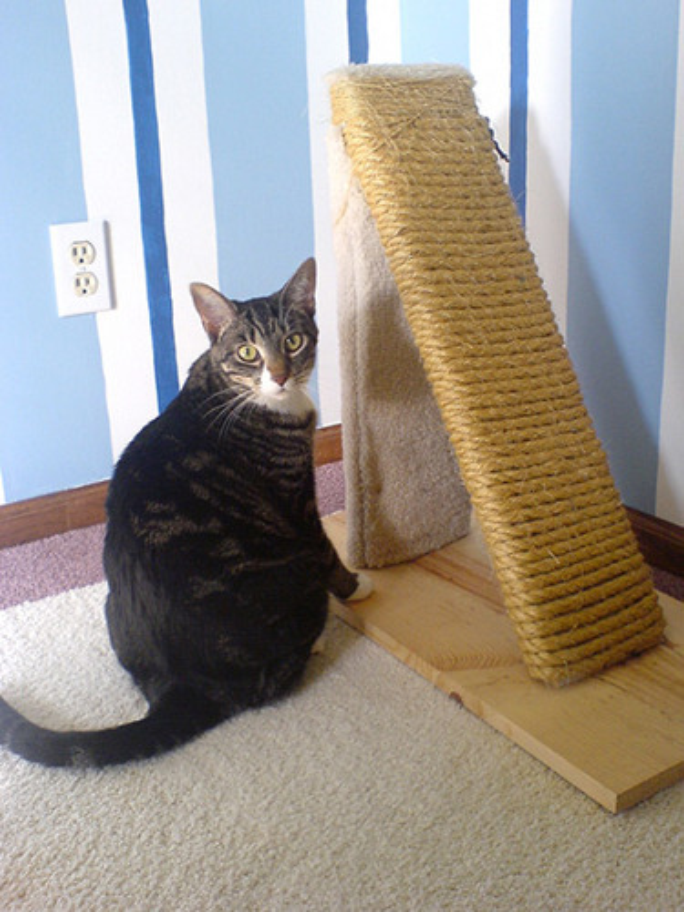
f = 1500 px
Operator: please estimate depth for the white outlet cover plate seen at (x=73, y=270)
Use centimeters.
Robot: 182.2 centimeters.
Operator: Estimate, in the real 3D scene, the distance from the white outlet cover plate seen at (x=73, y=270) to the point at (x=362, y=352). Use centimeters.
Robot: 41.1 centimeters.
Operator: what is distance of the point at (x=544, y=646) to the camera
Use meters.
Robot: 1.462 meters.
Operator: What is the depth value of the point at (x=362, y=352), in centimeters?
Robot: 163.3 centimeters.
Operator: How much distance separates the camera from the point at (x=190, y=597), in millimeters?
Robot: 1444 millimeters.
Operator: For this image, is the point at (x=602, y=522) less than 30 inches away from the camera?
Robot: No.
